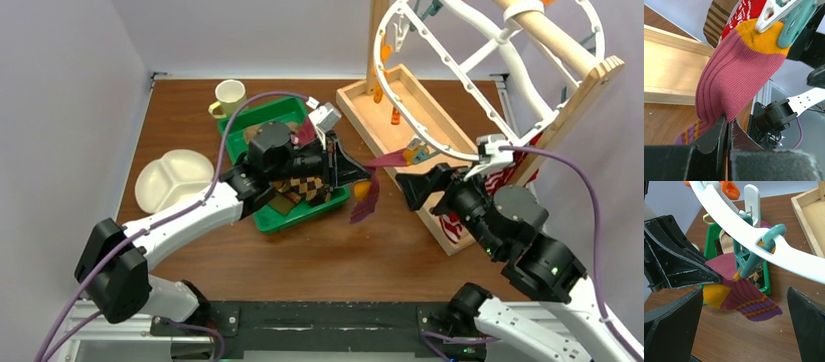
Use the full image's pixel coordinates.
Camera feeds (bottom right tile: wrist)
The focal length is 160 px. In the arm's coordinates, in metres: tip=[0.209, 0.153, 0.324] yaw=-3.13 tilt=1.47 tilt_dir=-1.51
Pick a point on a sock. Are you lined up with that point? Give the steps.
Sock: pixel (743, 294)
Spot straight below the gripper: (802, 342)
Gap right in the picture ≈ -0.046 m
Gap up in the picture ≈ 0.041 m
Picture right, in the arm's axes = (cos(yaw), sin(yaw)) = (cos(-3.13), sin(-3.13)) = (-1.000, -0.012)
Picture up, in the arm's axes = (-sin(yaw), cos(yaw)) = (0.012, -1.000)
Move = gap right * picture right + gap up * picture up = -0.046 * (-1.000, -0.012) + 0.041 * (0.012, -1.000) = (0.046, -0.040) m
Target = tip + move = (0.209, 0.153) + (0.046, -0.040) = (0.255, 0.113) m
Distance to move = sqrt(0.046^2 + (-0.040)^2) = 0.061 m
Lined up (within 0.02 m)? 0.061 >= 0.02, so no
